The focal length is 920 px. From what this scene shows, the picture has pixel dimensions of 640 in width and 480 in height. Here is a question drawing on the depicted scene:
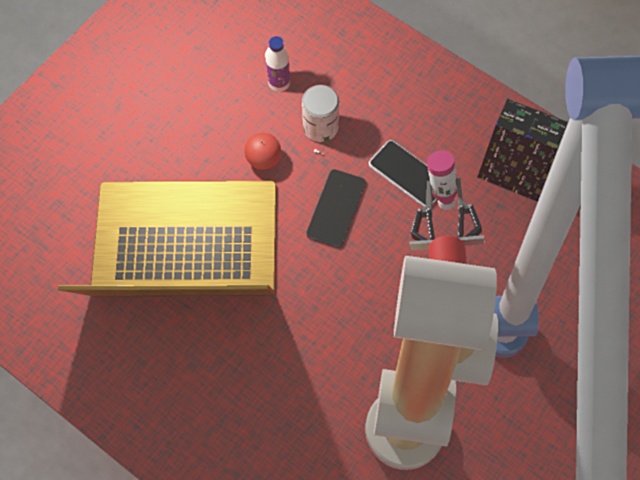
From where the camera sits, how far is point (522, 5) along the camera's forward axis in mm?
2941

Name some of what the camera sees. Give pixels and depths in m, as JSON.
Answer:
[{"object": "can", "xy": [320, 113], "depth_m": 1.819}, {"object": "laptop", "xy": [183, 239], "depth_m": 1.823}]

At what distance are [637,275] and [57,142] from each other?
1.20 meters

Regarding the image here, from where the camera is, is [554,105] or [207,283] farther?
[554,105]

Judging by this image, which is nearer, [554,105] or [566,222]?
[566,222]

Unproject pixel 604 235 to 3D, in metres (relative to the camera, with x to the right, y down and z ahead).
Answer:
(0.328, -0.005, 1.063)

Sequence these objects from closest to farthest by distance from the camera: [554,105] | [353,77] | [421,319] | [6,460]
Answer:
[421,319]
[353,77]
[6,460]
[554,105]

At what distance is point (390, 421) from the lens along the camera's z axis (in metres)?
1.46

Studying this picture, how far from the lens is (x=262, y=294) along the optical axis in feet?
5.78

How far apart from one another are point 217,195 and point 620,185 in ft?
3.18

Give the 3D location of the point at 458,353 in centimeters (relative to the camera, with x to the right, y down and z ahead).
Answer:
(19.2, 15.7, 128.0)

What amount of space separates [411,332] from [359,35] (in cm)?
100.6

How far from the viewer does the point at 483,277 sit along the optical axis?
118.2cm

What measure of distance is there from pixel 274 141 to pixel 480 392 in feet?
2.08

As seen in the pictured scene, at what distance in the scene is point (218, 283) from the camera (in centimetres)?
178.9

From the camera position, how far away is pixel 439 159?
60.04 inches

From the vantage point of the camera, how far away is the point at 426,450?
164.4cm

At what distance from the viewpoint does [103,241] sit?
182.3cm
